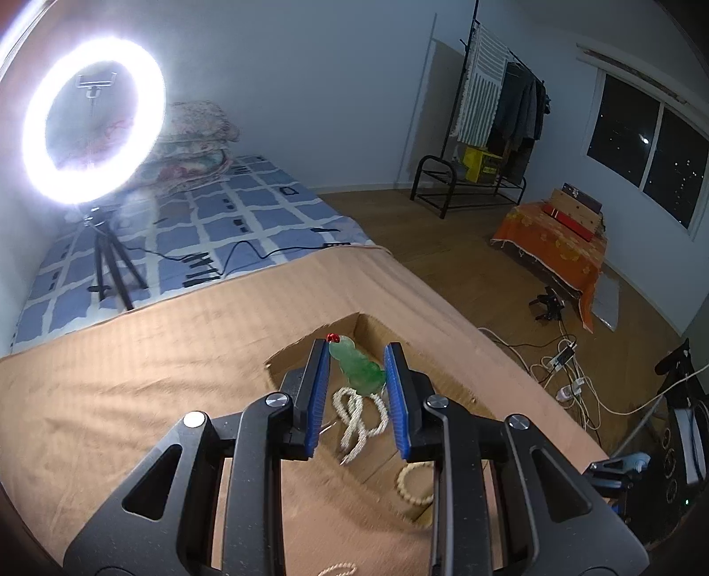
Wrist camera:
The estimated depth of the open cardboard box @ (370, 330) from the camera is 387mm.
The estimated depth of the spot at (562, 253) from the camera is 1226mm.
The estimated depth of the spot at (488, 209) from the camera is 2194mm.
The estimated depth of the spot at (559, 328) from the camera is 1037mm.
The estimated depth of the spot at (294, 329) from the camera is 418mm.
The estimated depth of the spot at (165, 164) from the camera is 718mm.
